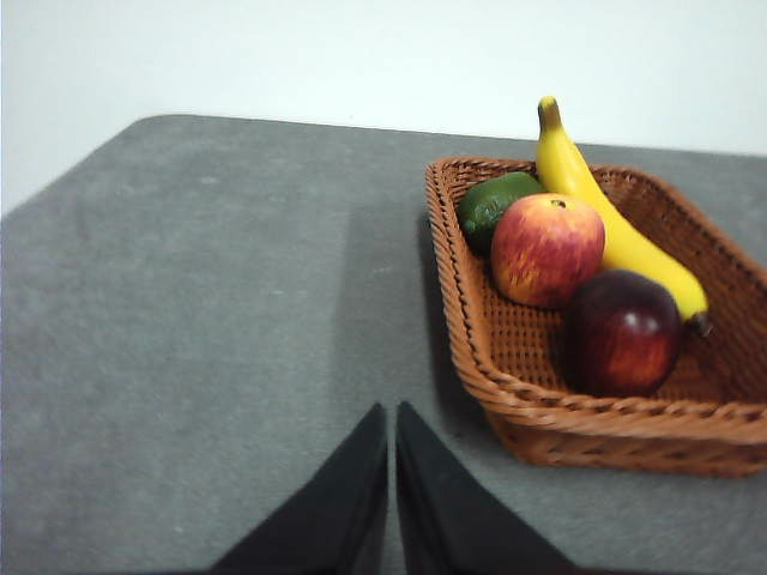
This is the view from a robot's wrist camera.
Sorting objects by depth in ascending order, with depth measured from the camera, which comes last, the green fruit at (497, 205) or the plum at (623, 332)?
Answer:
The green fruit.
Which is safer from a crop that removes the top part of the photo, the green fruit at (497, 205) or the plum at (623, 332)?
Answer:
The plum.
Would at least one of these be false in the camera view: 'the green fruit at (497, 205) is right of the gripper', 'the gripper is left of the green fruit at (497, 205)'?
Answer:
No.
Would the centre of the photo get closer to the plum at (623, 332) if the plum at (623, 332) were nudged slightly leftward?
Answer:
Yes.
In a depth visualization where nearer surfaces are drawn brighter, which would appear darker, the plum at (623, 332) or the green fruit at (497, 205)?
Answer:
The green fruit.
